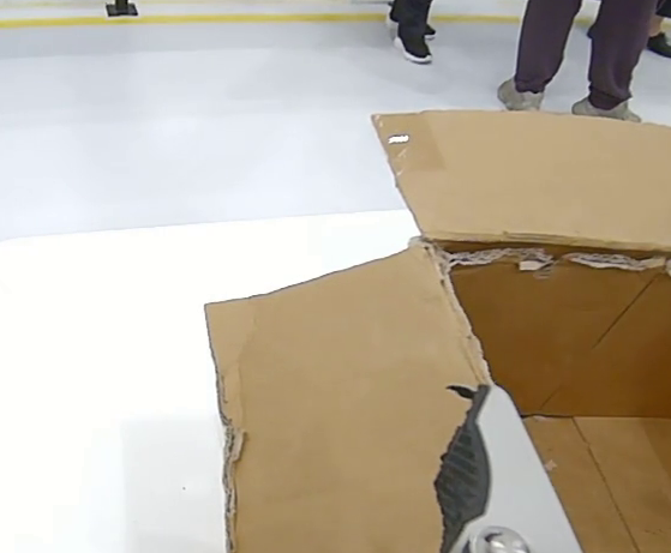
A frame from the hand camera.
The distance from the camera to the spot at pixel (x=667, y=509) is 44 centimetres.
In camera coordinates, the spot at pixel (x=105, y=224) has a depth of 159 centimetres.
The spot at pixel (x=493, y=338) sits 39 centimetres from the camera.
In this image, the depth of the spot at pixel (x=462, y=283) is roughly 35 centimetres.
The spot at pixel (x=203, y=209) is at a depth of 174 centimetres.
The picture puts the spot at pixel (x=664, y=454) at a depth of 47 centimetres.
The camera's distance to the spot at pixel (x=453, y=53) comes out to 300 centimetres.
